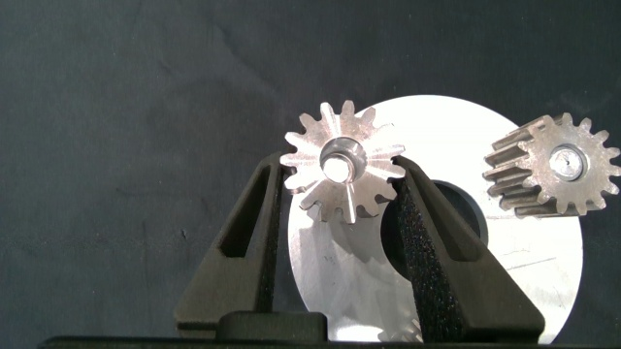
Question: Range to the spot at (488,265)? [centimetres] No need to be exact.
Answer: Its depth is about 8 centimetres.

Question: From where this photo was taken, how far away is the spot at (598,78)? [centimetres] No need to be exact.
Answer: Roughly 17 centimetres.

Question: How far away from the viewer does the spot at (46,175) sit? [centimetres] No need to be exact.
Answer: It's 17 centimetres away.

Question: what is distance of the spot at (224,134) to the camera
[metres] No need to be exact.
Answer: I'd estimate 0.17 metres.

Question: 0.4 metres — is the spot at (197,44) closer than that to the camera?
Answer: Yes

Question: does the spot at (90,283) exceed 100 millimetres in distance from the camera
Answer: Yes

